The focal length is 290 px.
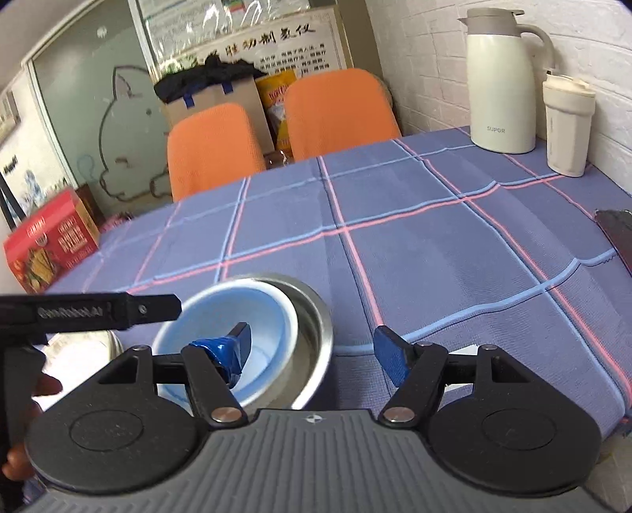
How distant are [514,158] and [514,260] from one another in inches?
10.29

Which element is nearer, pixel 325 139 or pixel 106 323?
pixel 106 323

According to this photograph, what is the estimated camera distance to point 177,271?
1.165 feet

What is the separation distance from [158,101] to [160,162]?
13.62 inches

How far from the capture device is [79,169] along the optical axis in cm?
130.1

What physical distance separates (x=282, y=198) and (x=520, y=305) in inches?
13.89

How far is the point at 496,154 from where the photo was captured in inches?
15.84

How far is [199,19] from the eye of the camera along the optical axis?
0.94 m

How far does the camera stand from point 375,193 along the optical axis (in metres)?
0.38

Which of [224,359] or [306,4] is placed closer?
[224,359]

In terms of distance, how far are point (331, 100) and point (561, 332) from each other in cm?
93.5

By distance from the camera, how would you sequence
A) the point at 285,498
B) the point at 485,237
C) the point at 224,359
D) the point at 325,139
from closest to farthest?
1. the point at 285,498
2. the point at 224,359
3. the point at 485,237
4. the point at 325,139

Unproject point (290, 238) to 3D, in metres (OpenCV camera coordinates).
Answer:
(-0.031, -0.023, 0.349)

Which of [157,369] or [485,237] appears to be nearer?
[157,369]

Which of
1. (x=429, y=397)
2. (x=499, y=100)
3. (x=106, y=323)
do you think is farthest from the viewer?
(x=499, y=100)

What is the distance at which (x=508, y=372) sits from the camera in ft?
0.23

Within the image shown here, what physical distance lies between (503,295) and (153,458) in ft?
0.80

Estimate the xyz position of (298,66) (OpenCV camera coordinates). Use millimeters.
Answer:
(-82, -884, 1160)

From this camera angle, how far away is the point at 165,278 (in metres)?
0.35

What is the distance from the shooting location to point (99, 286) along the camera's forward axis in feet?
1.27

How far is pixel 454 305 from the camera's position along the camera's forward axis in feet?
0.69

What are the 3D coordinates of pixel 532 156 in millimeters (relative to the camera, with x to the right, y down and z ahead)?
(361, -169, 373)

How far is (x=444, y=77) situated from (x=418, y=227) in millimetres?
673
